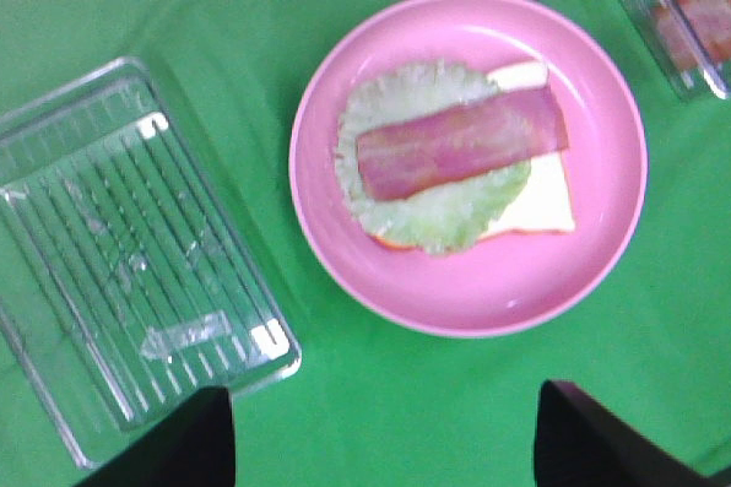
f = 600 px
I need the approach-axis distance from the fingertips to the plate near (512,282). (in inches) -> 9.9 in.
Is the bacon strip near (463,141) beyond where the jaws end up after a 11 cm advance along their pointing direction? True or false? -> True.
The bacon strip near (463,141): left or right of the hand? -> Right.
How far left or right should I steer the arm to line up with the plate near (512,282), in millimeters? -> Right: 85 mm.
